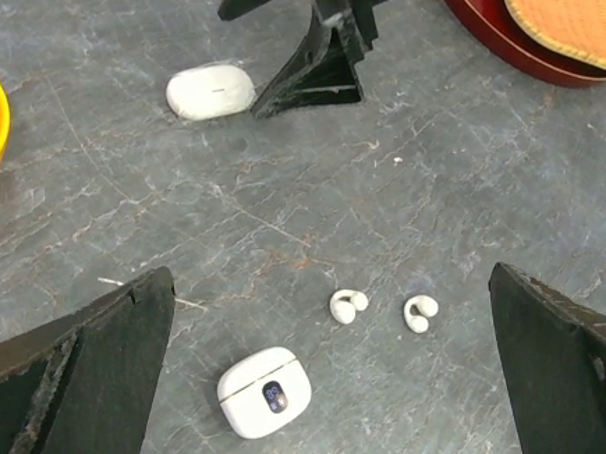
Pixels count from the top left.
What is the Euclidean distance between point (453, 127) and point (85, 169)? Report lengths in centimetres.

Around 32 centimetres, point to point.

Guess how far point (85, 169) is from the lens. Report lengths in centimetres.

It's roughly 37 centimetres from the lens.

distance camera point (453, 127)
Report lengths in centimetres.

It's roughly 51 centimetres from the lens.

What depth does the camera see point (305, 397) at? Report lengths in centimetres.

The camera is 34 centimetres from point (305, 397).

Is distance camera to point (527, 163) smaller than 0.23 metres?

Nope

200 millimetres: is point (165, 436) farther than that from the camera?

Yep

